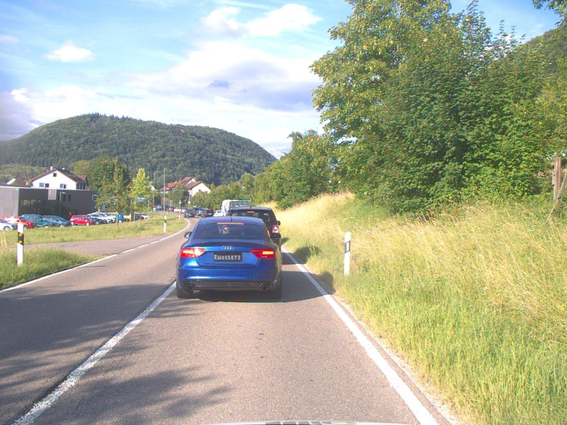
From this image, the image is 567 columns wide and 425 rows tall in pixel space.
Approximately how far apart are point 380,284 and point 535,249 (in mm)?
2652

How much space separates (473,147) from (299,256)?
6.80 m

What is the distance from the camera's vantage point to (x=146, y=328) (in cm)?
736

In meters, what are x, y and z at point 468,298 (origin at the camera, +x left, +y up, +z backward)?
(-2.66, -1.17, -8.24)

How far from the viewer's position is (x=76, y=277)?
493 inches

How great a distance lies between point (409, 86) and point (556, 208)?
9.36 metres

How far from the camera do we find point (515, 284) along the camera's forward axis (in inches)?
304

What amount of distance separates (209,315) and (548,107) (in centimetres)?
653

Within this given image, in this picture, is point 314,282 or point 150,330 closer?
point 150,330

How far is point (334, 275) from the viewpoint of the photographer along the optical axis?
12532mm

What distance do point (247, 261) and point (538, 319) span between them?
14.2 feet

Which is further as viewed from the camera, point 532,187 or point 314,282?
point 532,187

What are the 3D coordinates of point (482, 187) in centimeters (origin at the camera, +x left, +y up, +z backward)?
(-659, 80, -1903)

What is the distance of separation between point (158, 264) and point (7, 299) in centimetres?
632

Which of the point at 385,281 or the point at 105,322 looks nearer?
the point at 105,322

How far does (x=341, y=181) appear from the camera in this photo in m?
31.8

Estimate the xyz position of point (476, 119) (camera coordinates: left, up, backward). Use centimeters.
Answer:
(-663, 305, -1965)

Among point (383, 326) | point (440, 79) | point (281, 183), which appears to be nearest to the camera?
point (383, 326)

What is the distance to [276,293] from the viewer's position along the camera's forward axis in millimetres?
9769

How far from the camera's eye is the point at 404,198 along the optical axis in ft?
69.4

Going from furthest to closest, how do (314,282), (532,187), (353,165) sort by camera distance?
(353,165), (532,187), (314,282)

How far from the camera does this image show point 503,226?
12838 mm

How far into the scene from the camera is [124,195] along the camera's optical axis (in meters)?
60.9
